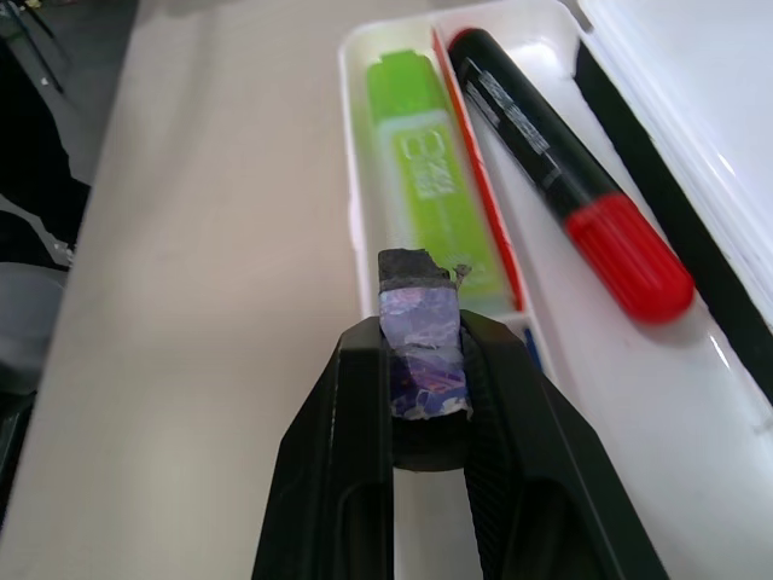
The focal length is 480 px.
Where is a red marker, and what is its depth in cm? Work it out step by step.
Location: (569, 156)
Opposite edges: (542, 197), (592, 156)
Size in the image = √((592 - 542)² + (197 - 156)²) = 65 px
Real size ≈ 1.9 cm
Distance = focal length × real size / size in the image = 480 × 1.9 / 65 = 14.0 cm
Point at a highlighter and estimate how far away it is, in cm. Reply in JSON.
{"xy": [423, 168], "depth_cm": 15.2}
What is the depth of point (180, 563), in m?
0.116
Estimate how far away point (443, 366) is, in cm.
8.0
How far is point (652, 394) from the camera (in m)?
0.122
